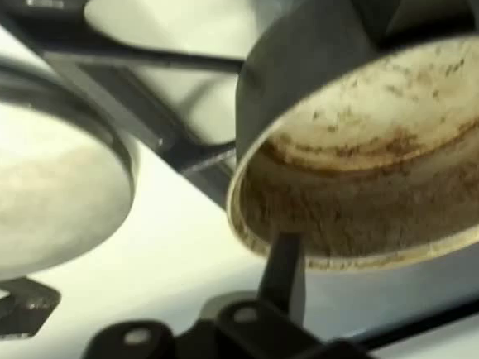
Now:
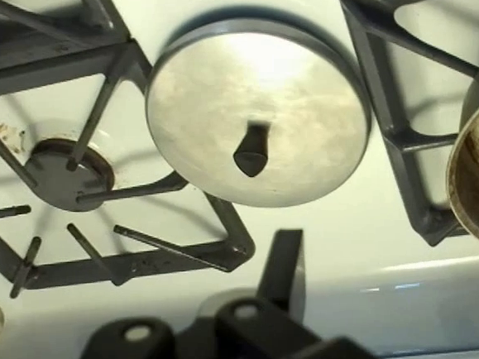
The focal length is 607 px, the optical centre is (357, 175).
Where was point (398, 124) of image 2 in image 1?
[167, 135]
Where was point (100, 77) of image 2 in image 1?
out of view
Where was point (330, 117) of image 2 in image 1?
[58, 167]
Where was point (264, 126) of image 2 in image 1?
out of view
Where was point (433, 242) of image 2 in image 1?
hidden
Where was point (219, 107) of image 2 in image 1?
out of view
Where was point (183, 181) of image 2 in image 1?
out of view
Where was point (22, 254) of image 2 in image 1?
out of view
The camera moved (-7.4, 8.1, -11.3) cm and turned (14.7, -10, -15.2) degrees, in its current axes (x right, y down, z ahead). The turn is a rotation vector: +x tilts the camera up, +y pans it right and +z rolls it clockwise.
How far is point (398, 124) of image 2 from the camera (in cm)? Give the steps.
In image 1: (167, 135)
Lens distortion: small
With the camera's turn undone = (167, 135) rotated by (-14.7, 10, 15.2) degrees = (273, 256)
Shift in y = 256 - 124 = 132 px
Pixels from centre = 256 - 175 = 81 px
Depth = (focal length * move down - pixels from centre * move ahead) / shift = (607 * 8.1 - 81 * (-11.3)) / 132 = (4916.7 - (-915.3)) / 132 = 5832 / 132 = 44.2 cm
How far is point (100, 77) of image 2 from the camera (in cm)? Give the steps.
In image 1: out of view, so can't triangulate
Estimated depth ~ 44.3 cm
